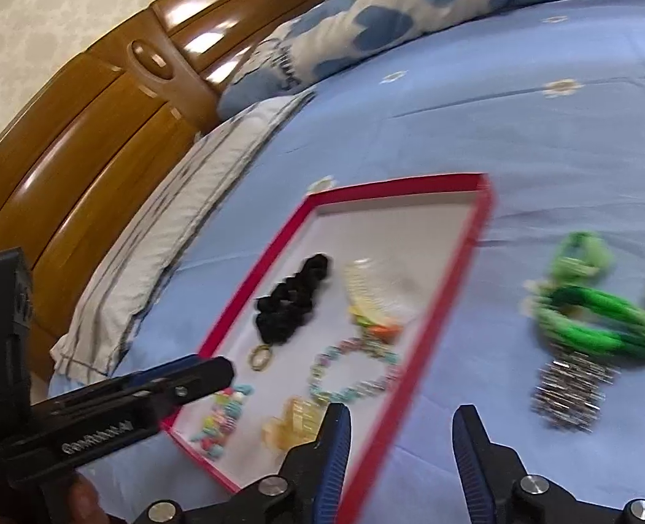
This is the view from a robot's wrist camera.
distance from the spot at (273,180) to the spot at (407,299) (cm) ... 39.0
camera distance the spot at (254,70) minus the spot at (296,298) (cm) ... 61.3
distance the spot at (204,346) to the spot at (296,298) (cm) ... 10.1
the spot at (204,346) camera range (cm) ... 33.3
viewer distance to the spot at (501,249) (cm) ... 24.5
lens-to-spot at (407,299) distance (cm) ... 26.5
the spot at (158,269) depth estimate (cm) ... 60.2
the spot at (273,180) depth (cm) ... 59.2
